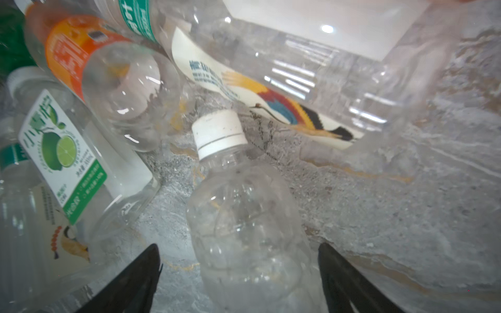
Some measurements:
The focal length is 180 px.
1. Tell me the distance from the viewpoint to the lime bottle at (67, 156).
13.5 centimetres
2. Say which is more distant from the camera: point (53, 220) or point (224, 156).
point (53, 220)
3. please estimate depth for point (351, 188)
11.7 centimetres
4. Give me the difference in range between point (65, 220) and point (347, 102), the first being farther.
7.9 centimetres
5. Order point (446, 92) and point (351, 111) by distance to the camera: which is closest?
point (351, 111)
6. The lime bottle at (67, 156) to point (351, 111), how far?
18.9 centimetres
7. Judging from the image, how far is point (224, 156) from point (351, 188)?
8.8 centimetres
